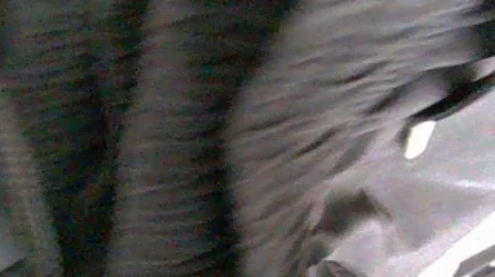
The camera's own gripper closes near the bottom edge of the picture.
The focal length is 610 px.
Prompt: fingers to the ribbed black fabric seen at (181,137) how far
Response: The ribbed black fabric seen at (181,137) is 1.7 inches away.

